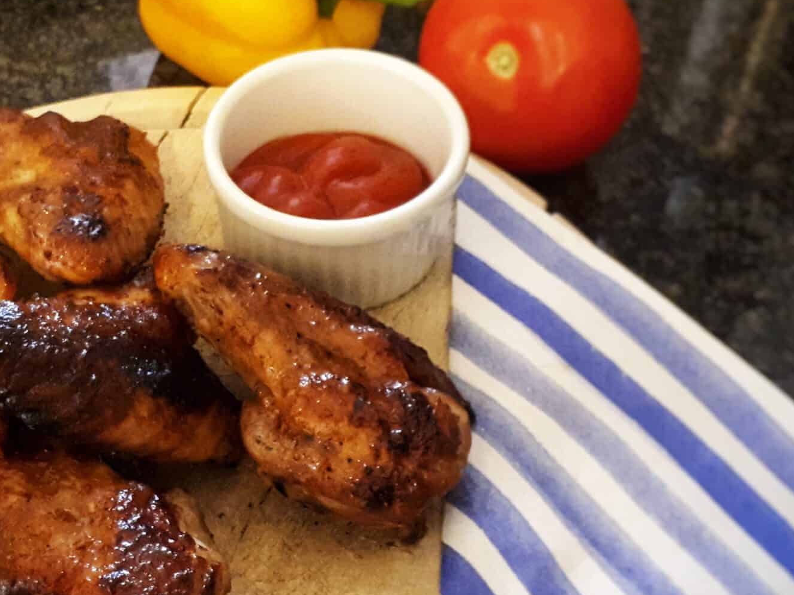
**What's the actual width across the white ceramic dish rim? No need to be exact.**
I'd estimate 68 millimetres.

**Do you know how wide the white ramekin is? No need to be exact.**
Something like 73 millimetres.

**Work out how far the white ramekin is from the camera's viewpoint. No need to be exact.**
Around 385 millimetres.

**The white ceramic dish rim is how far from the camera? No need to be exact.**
Maybe 345 millimetres.

